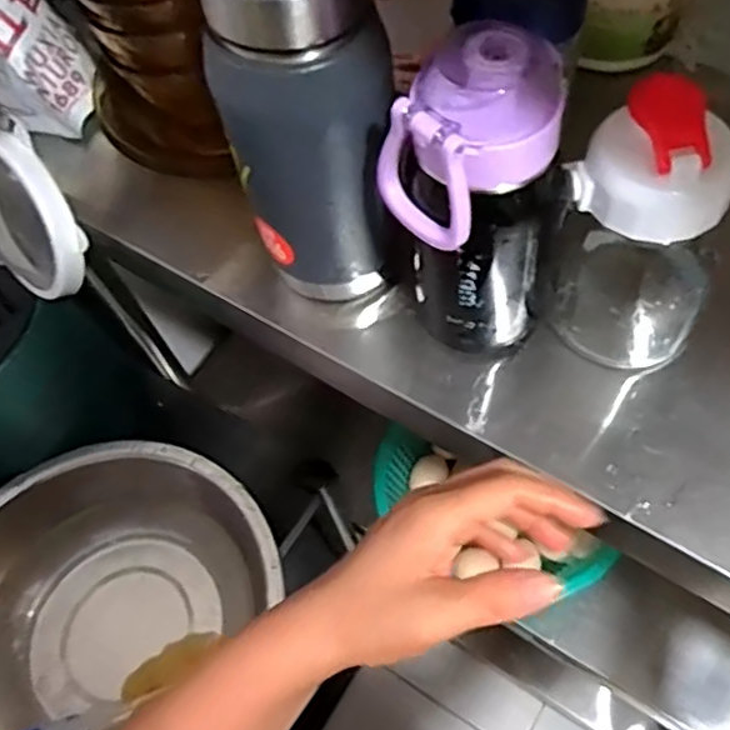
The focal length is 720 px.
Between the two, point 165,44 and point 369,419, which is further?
point 369,419

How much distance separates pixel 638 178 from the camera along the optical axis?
0.329m

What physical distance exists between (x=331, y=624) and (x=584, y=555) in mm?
498

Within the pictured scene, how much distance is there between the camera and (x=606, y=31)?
0.524 meters

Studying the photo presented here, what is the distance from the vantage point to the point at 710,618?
0.750 m

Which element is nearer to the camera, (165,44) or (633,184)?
(633,184)

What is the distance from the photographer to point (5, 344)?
0.573 meters

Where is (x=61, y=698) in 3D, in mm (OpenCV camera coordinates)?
(-255, 284, 636)

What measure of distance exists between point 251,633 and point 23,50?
0.430 m

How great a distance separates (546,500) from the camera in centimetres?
33.6

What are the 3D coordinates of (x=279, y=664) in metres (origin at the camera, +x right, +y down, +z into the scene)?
(-0.038, 0.139, 0.338)

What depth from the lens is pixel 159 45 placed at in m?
0.494

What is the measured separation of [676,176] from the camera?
12.71 inches

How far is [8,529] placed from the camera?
65.6 cm

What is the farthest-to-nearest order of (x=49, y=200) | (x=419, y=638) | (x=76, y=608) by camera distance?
(x=76, y=608)
(x=49, y=200)
(x=419, y=638)

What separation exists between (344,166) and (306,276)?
3.62 inches

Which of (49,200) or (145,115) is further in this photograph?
(145,115)

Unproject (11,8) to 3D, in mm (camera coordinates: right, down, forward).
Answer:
(-242, -247, 524)

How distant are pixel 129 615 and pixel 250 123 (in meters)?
0.468

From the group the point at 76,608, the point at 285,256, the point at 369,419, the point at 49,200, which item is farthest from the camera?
the point at 369,419

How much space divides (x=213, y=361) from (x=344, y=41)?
32.71 inches

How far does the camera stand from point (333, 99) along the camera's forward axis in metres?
0.355

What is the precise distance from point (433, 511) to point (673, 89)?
0.230m
